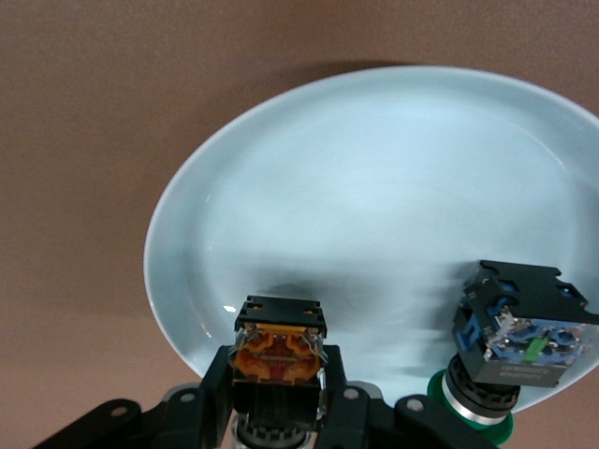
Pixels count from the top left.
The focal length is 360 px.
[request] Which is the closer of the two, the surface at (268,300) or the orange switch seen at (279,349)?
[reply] The orange switch seen at (279,349)
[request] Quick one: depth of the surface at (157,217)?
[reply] Approximately 123 mm
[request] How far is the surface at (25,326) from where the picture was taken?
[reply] Approximately 192 mm
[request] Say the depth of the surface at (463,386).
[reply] Approximately 152 mm
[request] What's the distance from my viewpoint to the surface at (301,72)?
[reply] Approximately 109 mm
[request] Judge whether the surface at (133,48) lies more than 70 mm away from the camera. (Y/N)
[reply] Y
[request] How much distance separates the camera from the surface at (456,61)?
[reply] Approximately 103 mm
